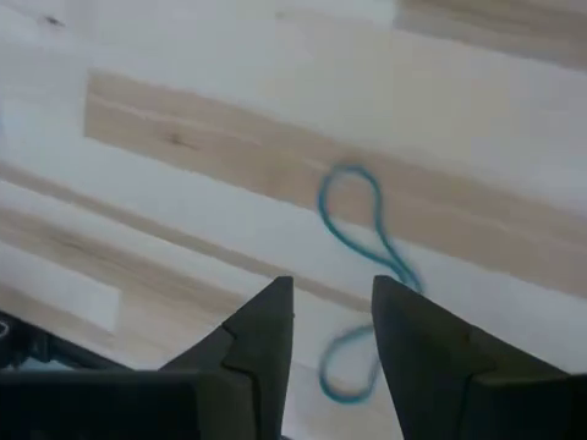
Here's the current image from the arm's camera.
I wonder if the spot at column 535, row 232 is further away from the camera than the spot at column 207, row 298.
Nope
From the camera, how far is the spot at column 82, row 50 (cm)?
About 22 cm.
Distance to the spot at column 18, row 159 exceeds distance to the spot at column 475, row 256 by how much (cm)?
I'd say 5 cm.
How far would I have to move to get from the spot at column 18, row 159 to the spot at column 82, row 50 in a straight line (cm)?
Roughly 8 cm in a straight line.
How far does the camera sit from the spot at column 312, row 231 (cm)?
21 cm or so.
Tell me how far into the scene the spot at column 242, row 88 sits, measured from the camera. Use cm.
The depth is 20 cm.
